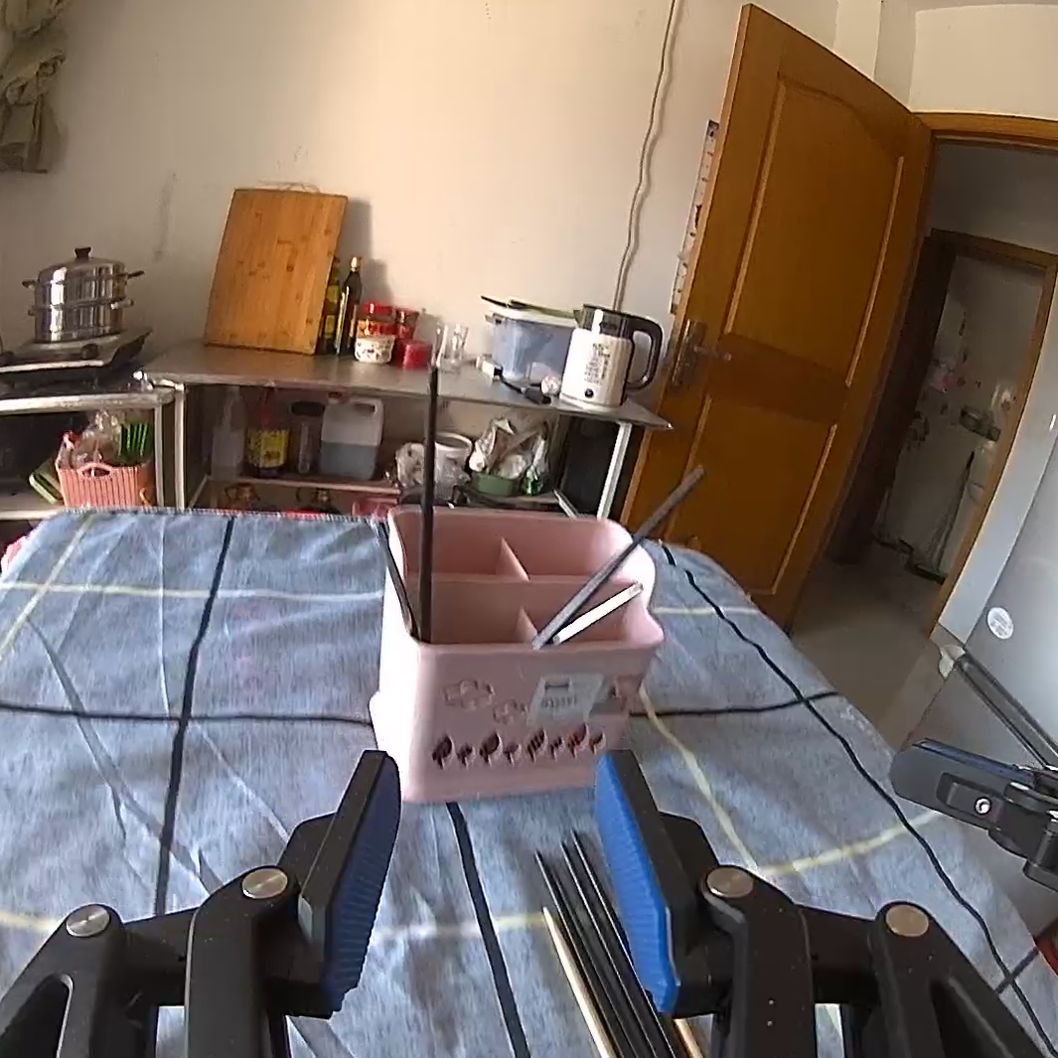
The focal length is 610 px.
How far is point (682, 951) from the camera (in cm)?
7.0
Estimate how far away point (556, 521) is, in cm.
38.3
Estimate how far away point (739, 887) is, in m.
0.076
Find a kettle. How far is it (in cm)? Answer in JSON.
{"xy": [606, 336], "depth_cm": 125.9}
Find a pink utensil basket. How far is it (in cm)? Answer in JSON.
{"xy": [473, 712], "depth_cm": 32.3}
